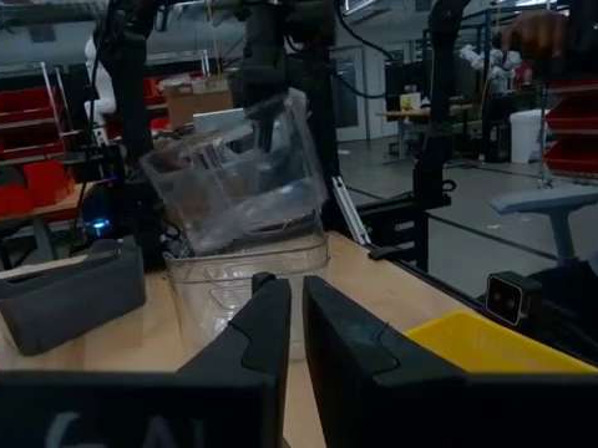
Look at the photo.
Taking depth into account, pixel (370, 144) and pixel (29, 76) are 12 feet apart.
The camera depth at pixel (29, 76) is 12 feet.
Between pixel (512, 140) and pixel (267, 317), the distance is 16 feet.
